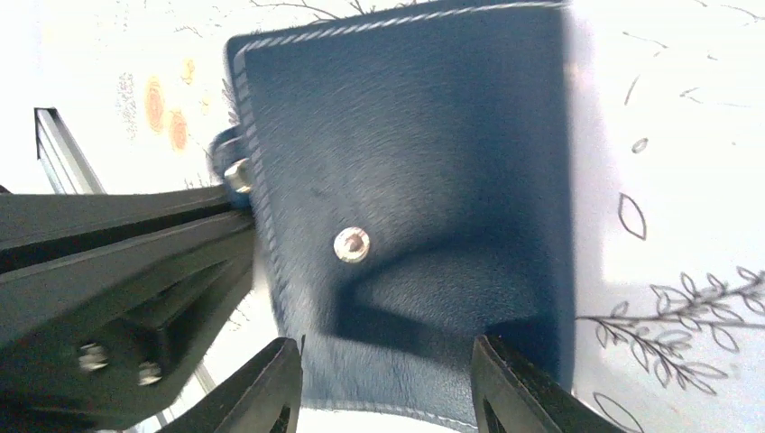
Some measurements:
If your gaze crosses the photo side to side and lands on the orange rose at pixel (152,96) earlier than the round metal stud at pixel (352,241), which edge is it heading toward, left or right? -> right
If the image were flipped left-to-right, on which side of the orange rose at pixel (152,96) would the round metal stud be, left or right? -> left
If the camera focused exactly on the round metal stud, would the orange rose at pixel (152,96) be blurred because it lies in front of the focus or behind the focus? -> behind the focus
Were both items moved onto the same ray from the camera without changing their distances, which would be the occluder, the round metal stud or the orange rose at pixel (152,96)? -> the round metal stud
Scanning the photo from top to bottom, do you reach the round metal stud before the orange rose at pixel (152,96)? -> no
